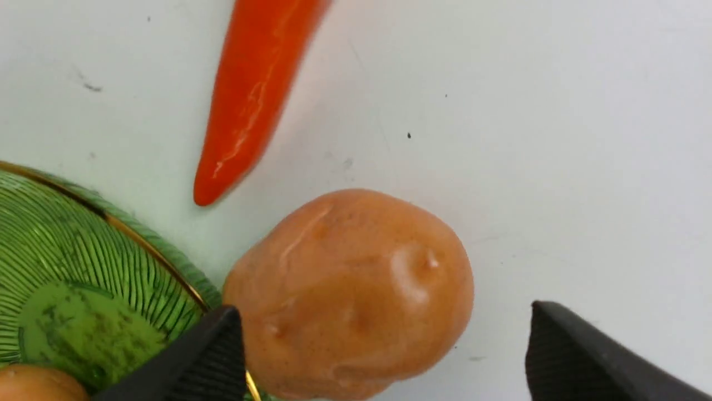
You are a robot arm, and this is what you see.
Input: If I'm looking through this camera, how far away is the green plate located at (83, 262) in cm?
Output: ~24.3 cm
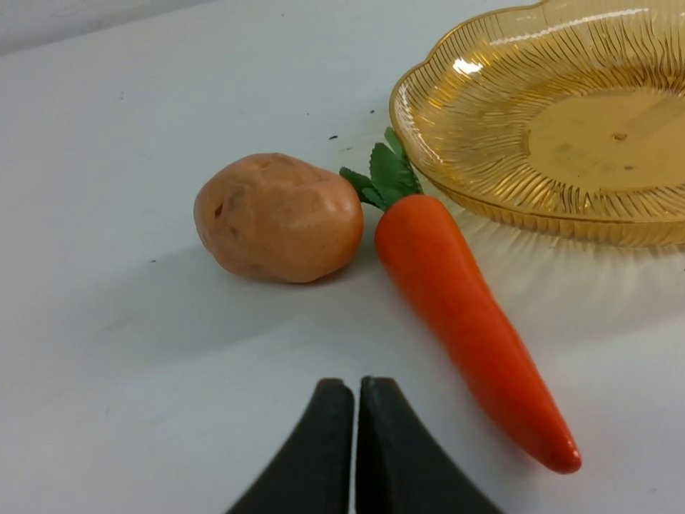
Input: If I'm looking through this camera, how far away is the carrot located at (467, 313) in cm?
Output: ~26.1 cm
